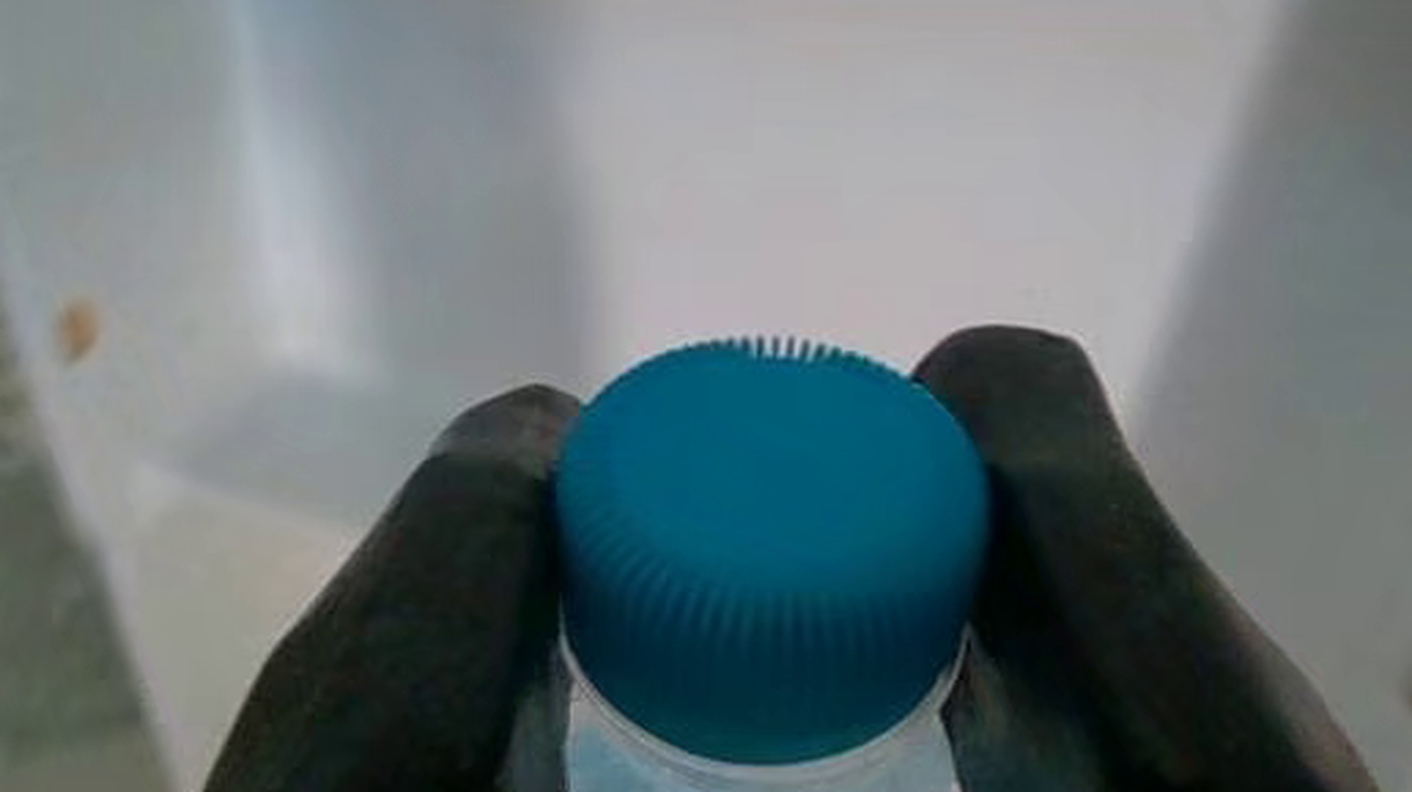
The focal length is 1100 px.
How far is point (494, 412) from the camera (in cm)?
8.3
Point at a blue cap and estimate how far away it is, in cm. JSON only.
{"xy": [771, 508], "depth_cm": 7.2}
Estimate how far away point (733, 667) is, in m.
0.069
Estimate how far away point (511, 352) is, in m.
0.342
